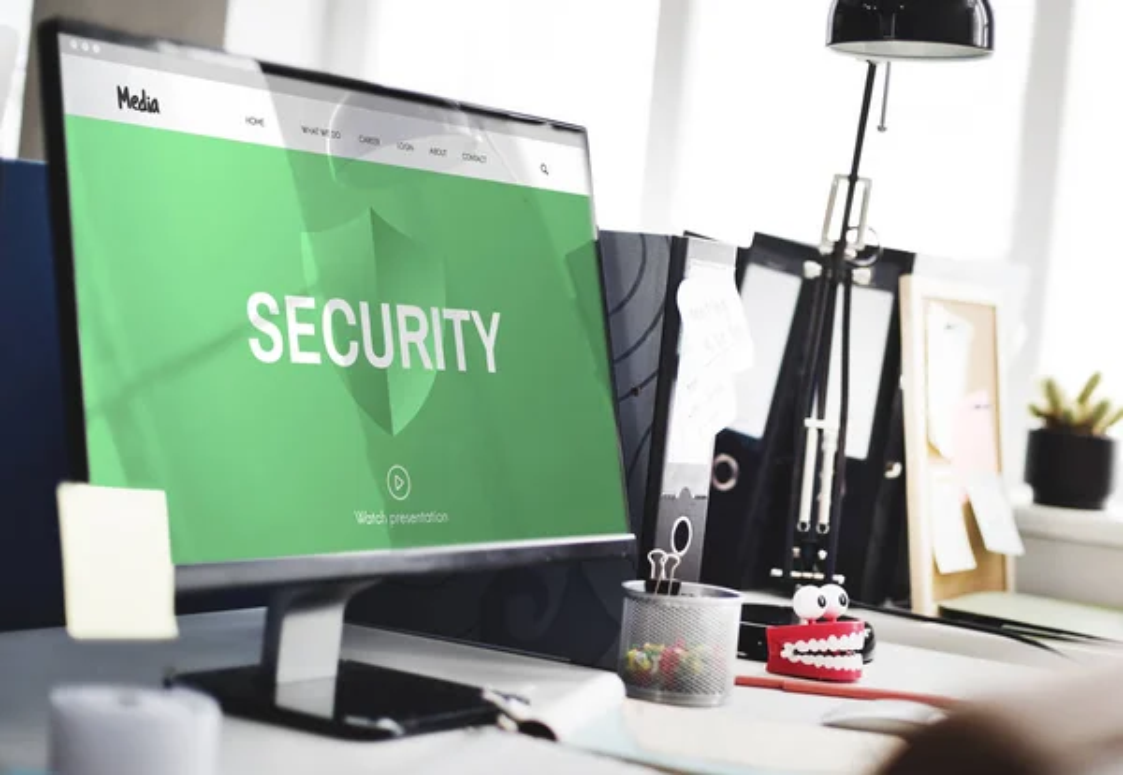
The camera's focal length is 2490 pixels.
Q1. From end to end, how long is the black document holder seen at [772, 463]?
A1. 1.1 ft.

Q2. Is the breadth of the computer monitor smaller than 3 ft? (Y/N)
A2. Y.

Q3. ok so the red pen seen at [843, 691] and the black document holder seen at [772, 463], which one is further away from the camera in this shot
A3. The black document holder.

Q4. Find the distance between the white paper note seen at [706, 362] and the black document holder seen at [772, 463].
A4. 1.8 ft.

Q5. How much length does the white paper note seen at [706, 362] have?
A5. 0.5 ft.

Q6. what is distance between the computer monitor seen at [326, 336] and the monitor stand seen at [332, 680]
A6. 0.7 ft.

